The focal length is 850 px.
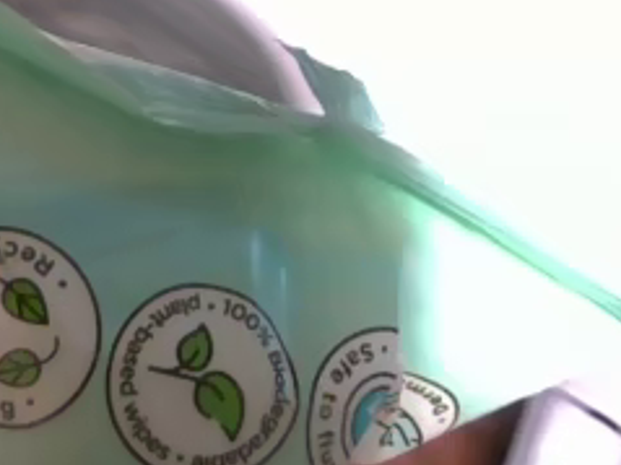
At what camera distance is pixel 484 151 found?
1.968 ft

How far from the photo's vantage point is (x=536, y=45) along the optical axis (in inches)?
20.94

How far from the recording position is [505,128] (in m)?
0.582

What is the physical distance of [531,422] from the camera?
659mm

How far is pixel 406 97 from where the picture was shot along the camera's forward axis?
0.579m

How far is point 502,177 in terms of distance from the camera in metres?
0.612

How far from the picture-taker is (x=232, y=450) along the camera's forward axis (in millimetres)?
77

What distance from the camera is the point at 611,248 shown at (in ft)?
2.099

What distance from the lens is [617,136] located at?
1.870 feet
